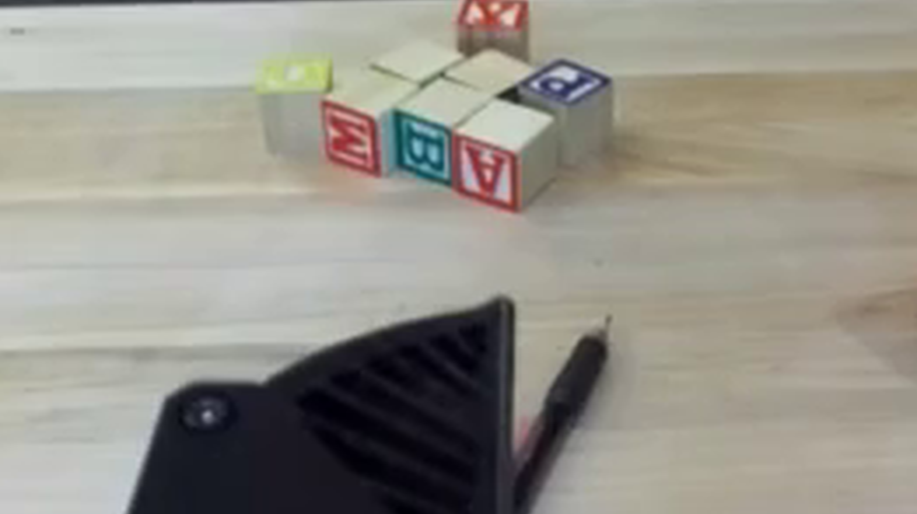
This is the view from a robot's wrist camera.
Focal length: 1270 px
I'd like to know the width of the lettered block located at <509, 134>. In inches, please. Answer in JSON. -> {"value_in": 1.6}
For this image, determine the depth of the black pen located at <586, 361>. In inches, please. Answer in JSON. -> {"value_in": 16.6}
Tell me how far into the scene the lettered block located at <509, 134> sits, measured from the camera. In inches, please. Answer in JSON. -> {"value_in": 19.5}
